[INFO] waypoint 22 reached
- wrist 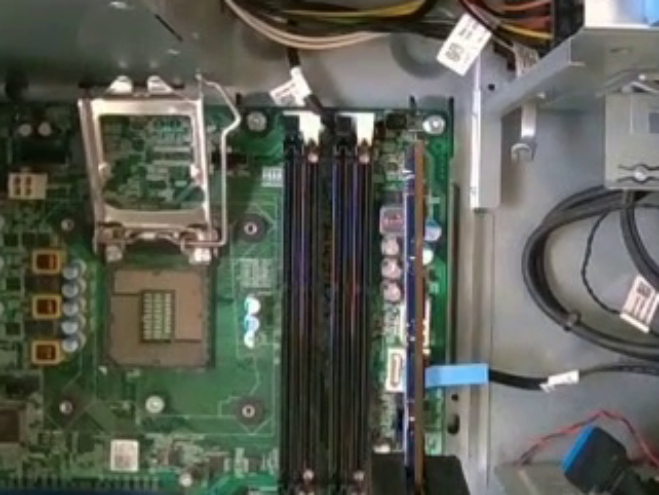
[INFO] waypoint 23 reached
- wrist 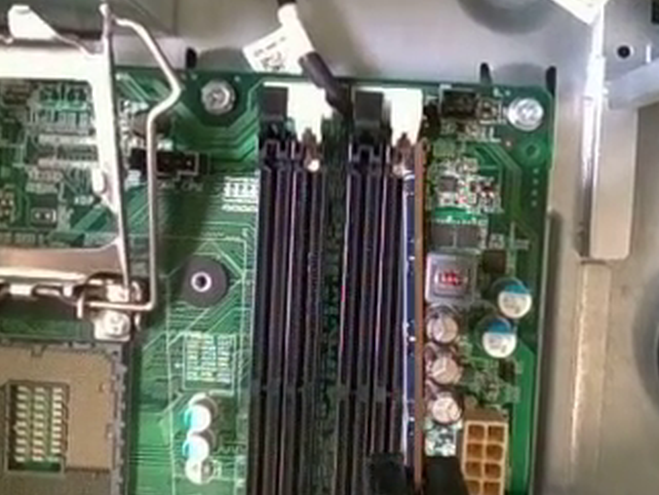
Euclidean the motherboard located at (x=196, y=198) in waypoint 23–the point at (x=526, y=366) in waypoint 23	8.8 centimeters
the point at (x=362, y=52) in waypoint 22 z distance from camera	33.7 centimeters
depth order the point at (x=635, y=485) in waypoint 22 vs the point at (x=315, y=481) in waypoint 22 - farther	the point at (x=315, y=481) in waypoint 22
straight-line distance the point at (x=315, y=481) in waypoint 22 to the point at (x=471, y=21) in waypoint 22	19.0 centimeters
